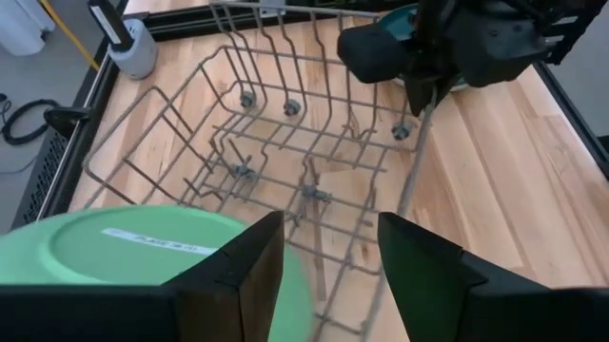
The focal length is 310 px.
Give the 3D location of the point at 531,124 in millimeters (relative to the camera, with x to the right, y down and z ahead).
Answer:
(322, -71, 439)

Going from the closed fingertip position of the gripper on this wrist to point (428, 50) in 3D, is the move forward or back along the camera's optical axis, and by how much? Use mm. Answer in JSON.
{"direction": "forward", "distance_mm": 164}

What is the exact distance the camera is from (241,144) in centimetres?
47.6

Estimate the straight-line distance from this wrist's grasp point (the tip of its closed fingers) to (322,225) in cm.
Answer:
28.7

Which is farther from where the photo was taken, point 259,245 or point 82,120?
point 82,120

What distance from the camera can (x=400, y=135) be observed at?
0.44 meters

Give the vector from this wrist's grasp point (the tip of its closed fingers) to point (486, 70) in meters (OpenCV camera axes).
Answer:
(0.123, -0.096, 0.118)

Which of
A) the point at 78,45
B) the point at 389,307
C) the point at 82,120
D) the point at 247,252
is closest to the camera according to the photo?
the point at 247,252

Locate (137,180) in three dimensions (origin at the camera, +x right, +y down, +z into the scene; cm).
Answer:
(-25.4, 0.9, 45.9)

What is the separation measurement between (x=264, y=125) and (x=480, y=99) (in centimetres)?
33.8

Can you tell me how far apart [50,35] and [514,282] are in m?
3.08

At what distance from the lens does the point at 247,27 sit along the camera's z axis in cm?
62.2

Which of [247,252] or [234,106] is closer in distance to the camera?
[247,252]

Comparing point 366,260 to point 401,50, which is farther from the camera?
point 366,260

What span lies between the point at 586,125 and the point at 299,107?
411 mm

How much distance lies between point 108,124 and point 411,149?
0.50 metres

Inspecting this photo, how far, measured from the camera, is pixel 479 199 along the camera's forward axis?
390 millimetres

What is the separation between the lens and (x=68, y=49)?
6.947 feet

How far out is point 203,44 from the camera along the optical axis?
24.22 inches

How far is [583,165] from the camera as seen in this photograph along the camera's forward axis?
39.8 cm

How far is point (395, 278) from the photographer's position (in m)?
0.09

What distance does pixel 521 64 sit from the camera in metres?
0.23

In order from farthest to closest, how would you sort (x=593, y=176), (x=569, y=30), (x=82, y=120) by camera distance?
(x=569, y=30), (x=82, y=120), (x=593, y=176)

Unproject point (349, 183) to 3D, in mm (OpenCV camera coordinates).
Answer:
(58, 14, 421)

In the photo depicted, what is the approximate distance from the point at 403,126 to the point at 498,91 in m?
0.17

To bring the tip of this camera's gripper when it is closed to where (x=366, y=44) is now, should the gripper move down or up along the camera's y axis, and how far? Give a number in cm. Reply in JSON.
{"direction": "up", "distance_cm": 13.1}

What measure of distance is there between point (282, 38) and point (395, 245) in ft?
1.92
